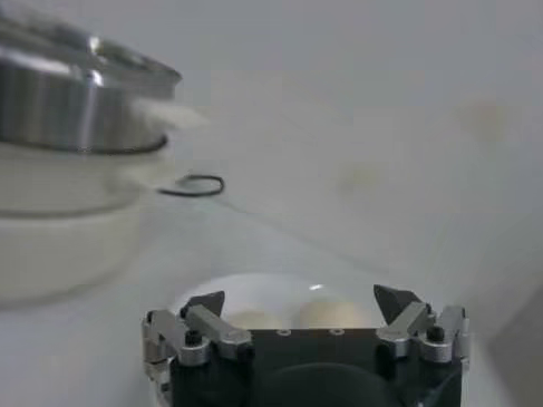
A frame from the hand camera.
Would you say the point at column 11, row 358 lies more than 0.1 m from where the camera is?
1) No
2) Yes
Answer: 2
Where along the depth axis is the point at column 493, row 278, counting from the camera?
1) 6.006 m
2) 0.595 m
3) 2.779 m
4) 1.286 m
Answer: 2
What's the range from the camera to the point at column 280, row 34?
1) 0.644 m
2) 1.351 m
Answer: 1
